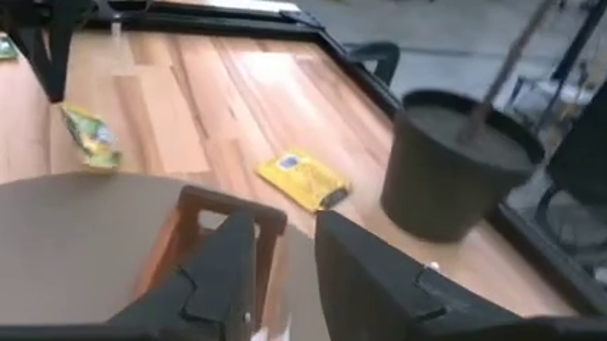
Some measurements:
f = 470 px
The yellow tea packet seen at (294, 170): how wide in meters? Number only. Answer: 0.071
